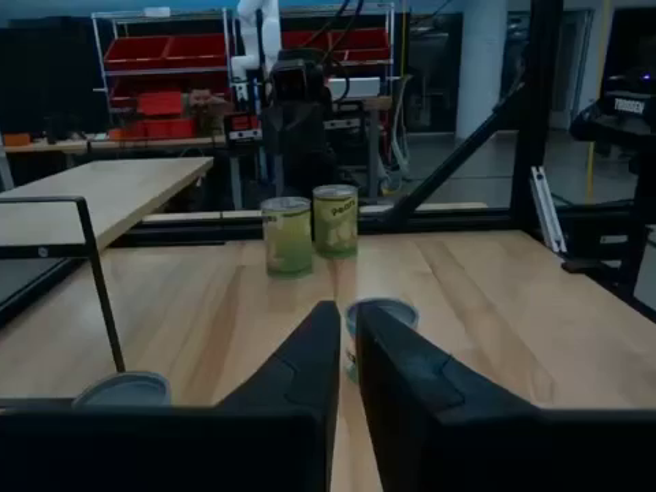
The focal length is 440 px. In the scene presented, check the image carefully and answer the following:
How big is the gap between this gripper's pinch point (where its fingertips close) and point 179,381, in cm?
34.0

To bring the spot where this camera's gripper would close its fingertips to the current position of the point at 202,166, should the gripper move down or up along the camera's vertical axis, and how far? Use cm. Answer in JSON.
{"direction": "up", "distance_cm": 13.3}

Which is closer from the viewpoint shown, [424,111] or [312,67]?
[312,67]

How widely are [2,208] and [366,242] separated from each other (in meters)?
0.496

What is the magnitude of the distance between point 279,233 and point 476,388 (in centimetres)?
53.9

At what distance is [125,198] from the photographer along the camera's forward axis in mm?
446

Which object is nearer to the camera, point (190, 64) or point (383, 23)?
point (190, 64)

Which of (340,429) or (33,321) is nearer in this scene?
(340,429)

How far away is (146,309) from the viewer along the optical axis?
1.759 ft

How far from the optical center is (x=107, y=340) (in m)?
0.470

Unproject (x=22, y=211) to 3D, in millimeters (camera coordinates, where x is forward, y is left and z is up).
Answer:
(412, 293, 33)

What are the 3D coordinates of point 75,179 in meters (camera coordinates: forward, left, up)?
(0.551, 0.321, 0.084)

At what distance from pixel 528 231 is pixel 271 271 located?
45.0cm

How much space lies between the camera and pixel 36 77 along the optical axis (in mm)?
3907

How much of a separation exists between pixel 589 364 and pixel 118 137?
3.095 m

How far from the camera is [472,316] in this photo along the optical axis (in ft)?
1.643

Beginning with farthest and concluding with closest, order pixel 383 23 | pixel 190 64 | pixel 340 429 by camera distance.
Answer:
pixel 383 23, pixel 190 64, pixel 340 429

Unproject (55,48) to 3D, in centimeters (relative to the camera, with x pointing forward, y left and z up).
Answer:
(398.7, 252.0, 182.5)

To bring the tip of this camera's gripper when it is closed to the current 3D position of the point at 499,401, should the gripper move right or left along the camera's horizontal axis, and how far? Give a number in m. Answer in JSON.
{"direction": "right", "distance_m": 0.017}

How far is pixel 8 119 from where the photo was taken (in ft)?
12.276

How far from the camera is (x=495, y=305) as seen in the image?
524mm

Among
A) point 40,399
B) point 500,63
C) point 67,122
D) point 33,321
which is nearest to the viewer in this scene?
point 40,399

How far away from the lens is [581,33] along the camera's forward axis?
180.11 inches

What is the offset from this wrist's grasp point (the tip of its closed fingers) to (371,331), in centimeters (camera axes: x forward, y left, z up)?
(-2.0, -0.2, 0.3)

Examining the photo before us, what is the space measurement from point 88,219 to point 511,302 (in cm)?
45.3

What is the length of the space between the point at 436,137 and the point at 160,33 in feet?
10.106

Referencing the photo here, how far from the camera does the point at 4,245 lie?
0.320 meters
